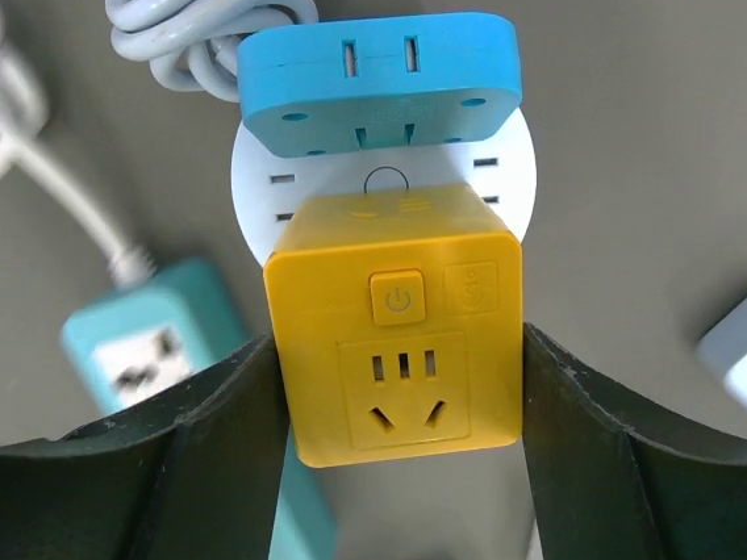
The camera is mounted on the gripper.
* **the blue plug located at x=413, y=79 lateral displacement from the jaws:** 0.2 cm right
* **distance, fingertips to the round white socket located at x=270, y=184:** 6.6 cm
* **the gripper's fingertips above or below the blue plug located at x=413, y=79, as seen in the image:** below
